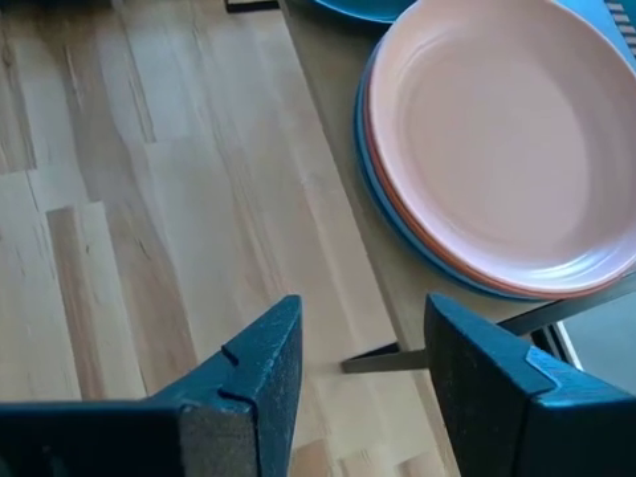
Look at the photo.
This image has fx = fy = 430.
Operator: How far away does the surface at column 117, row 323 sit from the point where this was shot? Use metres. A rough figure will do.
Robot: about 0.35 metres
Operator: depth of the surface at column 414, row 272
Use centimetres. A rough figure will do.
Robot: about 26 centimetres
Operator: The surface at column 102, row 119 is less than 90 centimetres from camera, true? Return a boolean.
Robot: true
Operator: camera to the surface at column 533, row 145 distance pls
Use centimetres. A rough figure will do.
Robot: about 27 centimetres
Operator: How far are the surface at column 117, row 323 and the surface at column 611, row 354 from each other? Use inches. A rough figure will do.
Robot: about 65 inches
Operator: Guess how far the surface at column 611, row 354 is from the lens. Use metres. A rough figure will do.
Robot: about 1.45 metres
